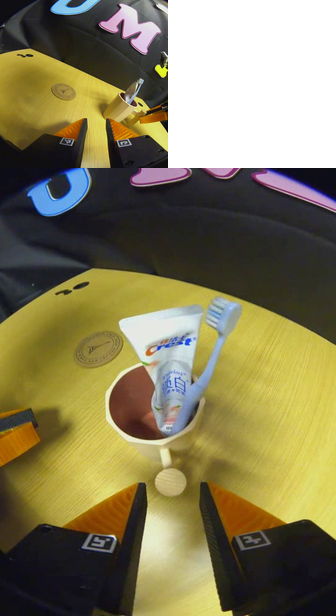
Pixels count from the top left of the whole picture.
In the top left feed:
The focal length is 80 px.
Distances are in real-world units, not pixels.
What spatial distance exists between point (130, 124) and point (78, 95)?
233mm

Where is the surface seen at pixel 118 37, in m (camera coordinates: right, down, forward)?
(0.176, -0.301, 0.349)

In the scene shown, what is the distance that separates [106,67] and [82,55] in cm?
17.5

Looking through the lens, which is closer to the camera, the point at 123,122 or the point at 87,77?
the point at 123,122

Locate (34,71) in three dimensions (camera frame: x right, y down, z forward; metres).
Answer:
(-0.216, -0.058, 0.298)

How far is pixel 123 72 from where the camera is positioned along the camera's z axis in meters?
0.487

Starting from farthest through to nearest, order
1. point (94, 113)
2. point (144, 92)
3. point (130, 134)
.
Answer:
point (144, 92) → point (94, 113) → point (130, 134)

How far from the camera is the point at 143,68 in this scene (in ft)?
1.410

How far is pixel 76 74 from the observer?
460mm

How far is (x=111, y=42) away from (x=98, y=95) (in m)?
0.334

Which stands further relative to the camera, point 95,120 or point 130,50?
point 130,50

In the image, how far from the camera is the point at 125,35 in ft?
1.093

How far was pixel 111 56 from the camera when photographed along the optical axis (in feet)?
1.425

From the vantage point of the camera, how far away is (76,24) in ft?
1.112

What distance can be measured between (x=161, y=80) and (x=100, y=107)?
2.000 feet

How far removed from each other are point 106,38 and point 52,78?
1.184 feet

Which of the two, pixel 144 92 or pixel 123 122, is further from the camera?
pixel 144 92

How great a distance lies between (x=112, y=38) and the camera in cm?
36.3

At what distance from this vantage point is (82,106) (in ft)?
0.855

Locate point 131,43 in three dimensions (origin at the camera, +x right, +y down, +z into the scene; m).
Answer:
(0.260, -0.275, 0.352)

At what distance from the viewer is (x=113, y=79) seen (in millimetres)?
536

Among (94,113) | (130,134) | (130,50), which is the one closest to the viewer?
(130,134)

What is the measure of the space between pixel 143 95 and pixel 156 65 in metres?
0.327
